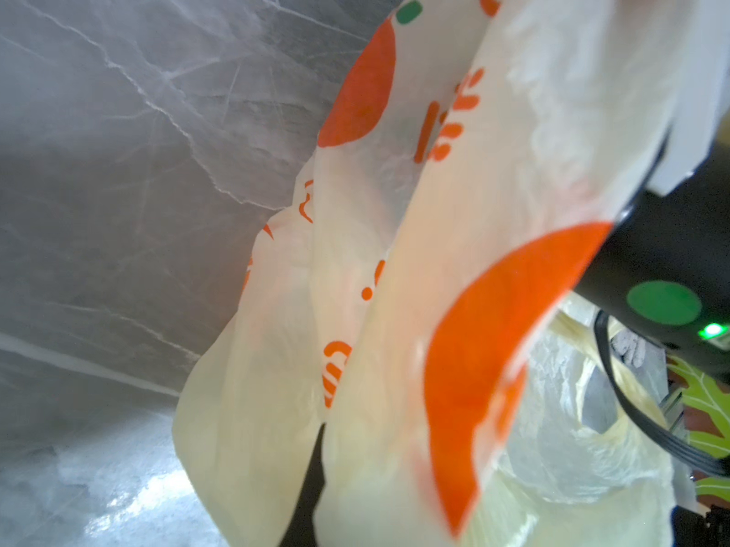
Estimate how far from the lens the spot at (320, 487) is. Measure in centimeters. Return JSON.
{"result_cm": 6.6}
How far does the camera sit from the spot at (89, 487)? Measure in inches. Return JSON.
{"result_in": 4.3}
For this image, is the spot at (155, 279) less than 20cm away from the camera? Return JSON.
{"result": true}
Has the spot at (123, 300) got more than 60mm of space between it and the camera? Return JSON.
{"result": true}
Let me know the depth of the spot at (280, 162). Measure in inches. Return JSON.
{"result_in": 6.4}
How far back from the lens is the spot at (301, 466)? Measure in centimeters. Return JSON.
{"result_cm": 9.3}
